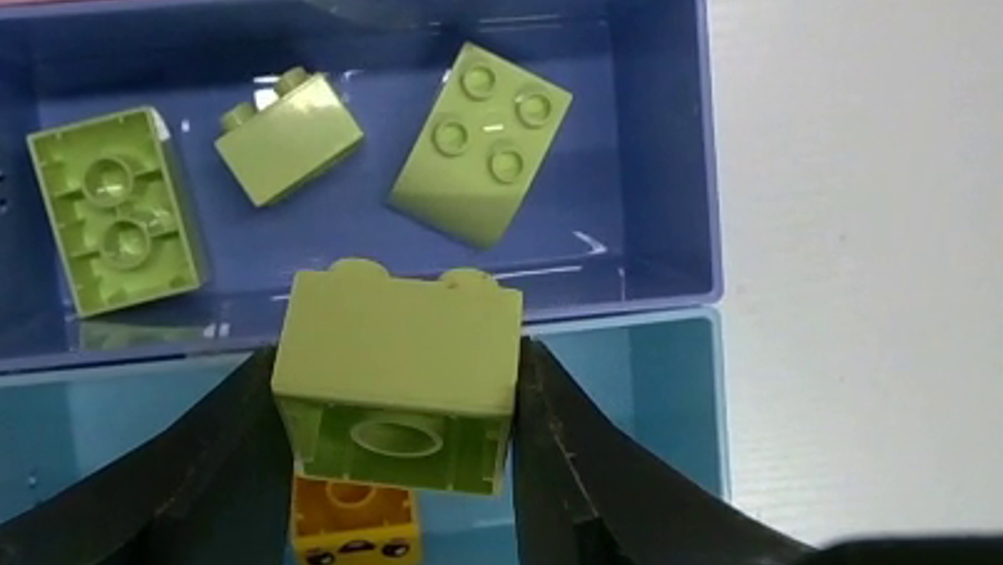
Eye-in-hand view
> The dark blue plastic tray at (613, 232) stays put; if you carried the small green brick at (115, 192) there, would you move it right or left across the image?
Right
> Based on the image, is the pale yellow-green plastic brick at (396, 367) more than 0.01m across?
Yes
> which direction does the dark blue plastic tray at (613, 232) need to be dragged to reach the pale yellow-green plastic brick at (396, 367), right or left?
Left
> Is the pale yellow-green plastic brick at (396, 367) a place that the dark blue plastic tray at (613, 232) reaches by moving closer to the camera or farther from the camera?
Closer
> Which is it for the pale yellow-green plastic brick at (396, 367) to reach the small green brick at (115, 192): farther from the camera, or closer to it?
Farther
